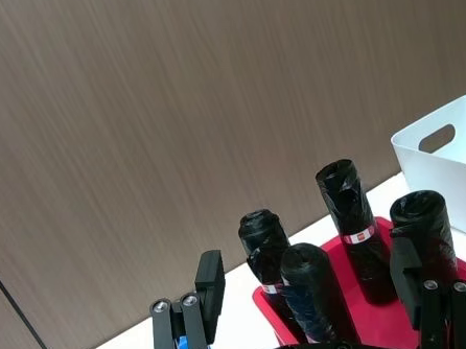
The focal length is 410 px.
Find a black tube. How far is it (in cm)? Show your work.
Position in the image: (312, 291)
Edges: (291, 307), (339, 288)
Size in pixels = sqrt((339 - 291)^2 + (307 - 288)^2) = 52 px
Physical size: about 3.9 cm
Distance = focal length * physical size / size in pixels = 410 * 3.9 / 52 = 30.8 cm
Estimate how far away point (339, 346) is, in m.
0.132
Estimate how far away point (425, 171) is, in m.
0.517
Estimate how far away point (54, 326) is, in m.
0.494
